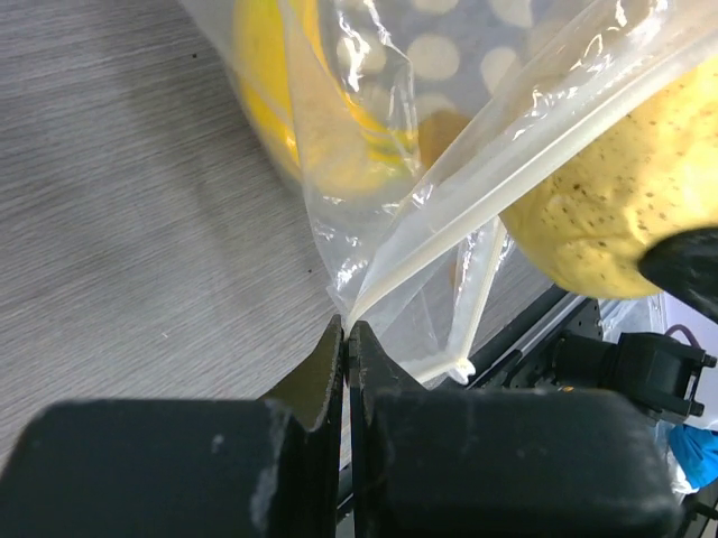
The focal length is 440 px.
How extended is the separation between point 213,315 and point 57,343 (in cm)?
8.6

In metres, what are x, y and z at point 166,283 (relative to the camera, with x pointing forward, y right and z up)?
(0.270, -0.119, -0.007)

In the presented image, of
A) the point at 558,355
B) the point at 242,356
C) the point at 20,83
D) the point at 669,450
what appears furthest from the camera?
the point at 669,450

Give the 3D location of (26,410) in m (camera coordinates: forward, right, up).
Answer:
(0.234, -0.180, -0.075)

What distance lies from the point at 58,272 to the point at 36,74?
103 millimetres

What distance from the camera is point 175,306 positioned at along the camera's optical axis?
27.4 centimetres

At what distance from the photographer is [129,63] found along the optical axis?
0.247 meters

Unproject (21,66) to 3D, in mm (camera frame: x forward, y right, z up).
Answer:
(220, -171, 103)

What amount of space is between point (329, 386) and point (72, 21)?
25.6 centimetres

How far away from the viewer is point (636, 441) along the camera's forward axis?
3.2 cm

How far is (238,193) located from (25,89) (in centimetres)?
12.1

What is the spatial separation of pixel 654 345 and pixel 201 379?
0.417 meters

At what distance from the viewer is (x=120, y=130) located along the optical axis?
0.248 meters

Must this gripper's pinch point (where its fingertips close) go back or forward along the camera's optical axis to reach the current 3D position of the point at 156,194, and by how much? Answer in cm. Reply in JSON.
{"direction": "forward", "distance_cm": 11.3}

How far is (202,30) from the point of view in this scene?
0.268m

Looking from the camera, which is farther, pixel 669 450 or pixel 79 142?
pixel 669 450

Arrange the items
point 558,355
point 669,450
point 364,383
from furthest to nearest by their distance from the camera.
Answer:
point 669,450 → point 558,355 → point 364,383

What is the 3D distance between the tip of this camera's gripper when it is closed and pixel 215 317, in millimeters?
168

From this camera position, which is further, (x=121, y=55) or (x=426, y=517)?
(x=121, y=55)

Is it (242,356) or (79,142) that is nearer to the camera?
(79,142)

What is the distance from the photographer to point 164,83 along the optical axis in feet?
0.849

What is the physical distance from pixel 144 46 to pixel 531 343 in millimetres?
459

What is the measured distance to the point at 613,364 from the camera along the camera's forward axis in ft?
1.516

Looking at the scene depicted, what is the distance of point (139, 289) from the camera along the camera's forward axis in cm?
26.2

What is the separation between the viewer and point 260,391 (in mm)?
314

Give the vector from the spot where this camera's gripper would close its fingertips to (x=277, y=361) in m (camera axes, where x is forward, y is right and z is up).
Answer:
(0.171, -0.057, -0.047)

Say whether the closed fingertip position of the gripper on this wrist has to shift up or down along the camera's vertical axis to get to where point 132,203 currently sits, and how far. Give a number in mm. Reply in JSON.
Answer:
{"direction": "up", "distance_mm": 58}
